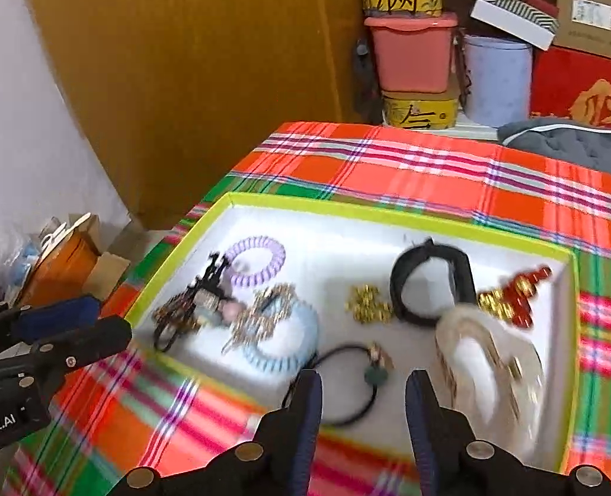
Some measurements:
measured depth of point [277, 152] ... 16.3 inches.
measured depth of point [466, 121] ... 35.6 inches.
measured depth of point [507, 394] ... 5.7 inches.
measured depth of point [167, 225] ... 47.1 inches.
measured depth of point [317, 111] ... 28.9 inches.
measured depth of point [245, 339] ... 9.2 inches.
